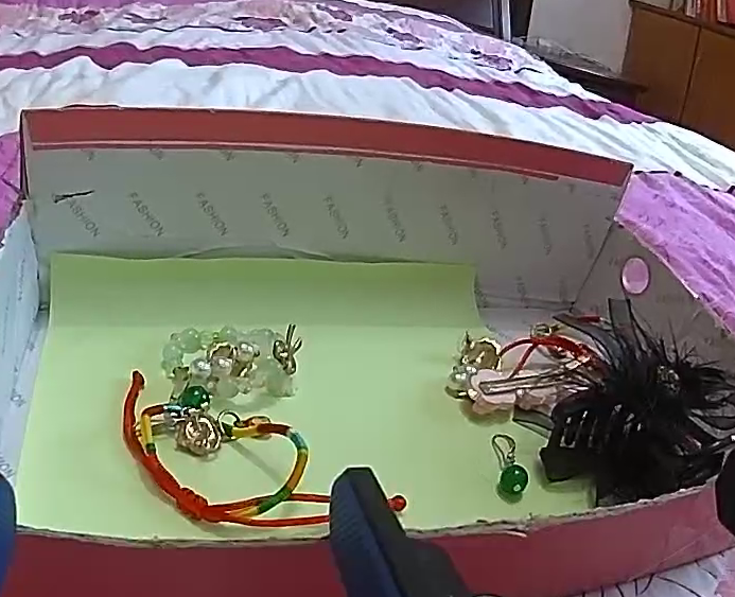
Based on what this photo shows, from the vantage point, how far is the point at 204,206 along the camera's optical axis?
0.250 metres

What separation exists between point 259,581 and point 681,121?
2280 millimetres

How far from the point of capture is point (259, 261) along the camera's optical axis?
0.269 metres

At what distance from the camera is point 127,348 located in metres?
0.233

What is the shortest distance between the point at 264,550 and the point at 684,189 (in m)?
0.671

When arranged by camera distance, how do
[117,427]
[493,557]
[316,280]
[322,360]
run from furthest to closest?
[316,280]
[322,360]
[117,427]
[493,557]

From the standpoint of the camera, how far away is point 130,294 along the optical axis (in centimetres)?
24.9

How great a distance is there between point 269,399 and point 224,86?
481 millimetres

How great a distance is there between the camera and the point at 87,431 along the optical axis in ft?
0.626

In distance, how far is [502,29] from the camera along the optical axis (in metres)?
1.949

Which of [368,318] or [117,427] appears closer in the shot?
[117,427]

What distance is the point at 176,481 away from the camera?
176 millimetres

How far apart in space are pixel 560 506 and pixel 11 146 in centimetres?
35.3

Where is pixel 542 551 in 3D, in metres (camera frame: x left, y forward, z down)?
(-0.046, 0.148, 0.059)

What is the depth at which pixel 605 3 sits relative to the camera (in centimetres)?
215.7

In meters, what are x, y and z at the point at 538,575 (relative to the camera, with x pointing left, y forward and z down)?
(-0.049, 0.156, 0.069)

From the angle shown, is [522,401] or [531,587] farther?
[522,401]

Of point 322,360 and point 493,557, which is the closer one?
point 493,557

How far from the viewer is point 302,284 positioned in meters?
0.276

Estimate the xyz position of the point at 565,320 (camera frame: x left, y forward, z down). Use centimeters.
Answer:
(-10.1, 31.7, 1.0)

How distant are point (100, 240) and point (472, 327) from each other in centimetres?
16.8

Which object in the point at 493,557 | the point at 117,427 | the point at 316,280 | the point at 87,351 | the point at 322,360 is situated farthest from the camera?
the point at 316,280

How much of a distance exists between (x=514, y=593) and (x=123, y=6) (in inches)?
54.28
